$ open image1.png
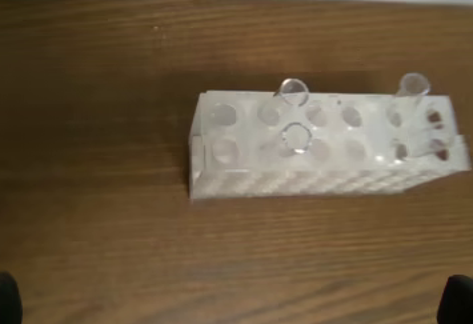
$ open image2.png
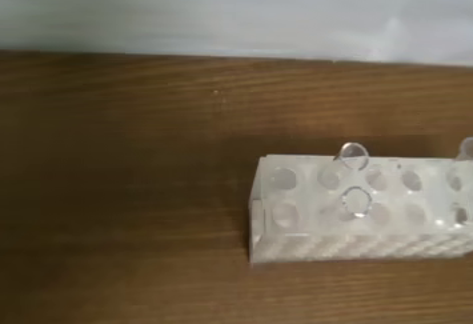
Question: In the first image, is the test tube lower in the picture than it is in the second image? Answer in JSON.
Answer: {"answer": "no"}

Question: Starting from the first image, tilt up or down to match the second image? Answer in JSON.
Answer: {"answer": "up"}

